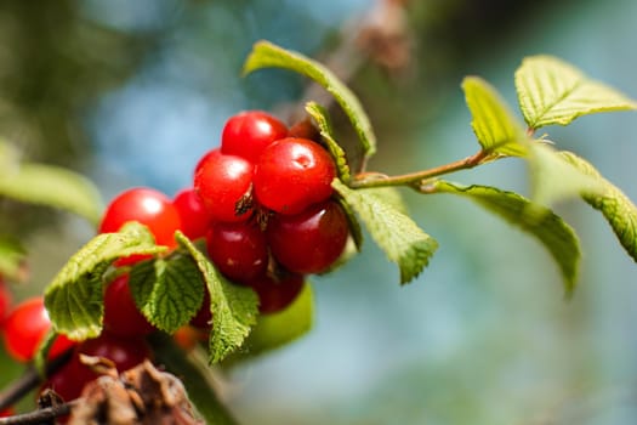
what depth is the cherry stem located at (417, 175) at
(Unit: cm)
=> About 15.8 centimeters
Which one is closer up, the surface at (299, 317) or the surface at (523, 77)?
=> The surface at (523, 77)
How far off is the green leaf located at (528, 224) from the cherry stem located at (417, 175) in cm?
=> About 1.9 centimeters
